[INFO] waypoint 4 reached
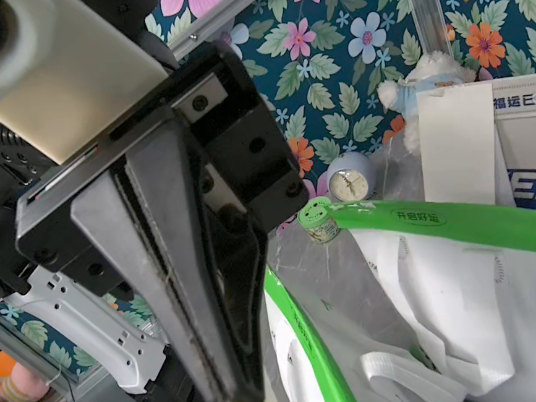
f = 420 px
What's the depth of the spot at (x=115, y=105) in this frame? I'd say 0.148 m.
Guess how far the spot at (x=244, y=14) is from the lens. Looks like 0.783 m.
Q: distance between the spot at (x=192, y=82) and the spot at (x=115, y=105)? Estimated: 0.029 m.
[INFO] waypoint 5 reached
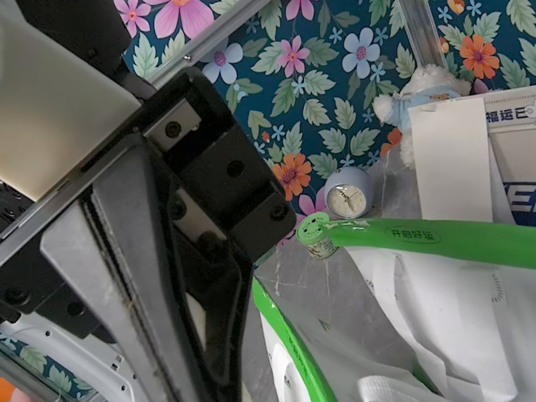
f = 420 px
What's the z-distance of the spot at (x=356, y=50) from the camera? About 0.877 m.
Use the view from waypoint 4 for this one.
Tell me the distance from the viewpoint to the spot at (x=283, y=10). The depth is 0.805 m.
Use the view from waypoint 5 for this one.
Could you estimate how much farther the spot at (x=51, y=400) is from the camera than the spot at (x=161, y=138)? 0.656 m, approximately.
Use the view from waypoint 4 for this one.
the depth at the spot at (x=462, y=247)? 0.313 m or so.
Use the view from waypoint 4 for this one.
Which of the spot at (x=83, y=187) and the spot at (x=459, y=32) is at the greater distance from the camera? Farther: the spot at (x=459, y=32)
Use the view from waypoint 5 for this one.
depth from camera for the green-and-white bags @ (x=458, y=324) 0.321 m or so.
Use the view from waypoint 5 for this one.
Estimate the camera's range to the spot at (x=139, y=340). I'd estimate 0.100 m.
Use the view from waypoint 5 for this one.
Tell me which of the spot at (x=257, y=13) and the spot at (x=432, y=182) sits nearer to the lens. The spot at (x=432, y=182) is nearer the lens.
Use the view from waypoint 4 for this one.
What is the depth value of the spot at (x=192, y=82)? It's 0.150 m away.
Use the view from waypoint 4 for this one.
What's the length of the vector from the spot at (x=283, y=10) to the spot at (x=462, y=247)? About 0.619 m, straight-line.
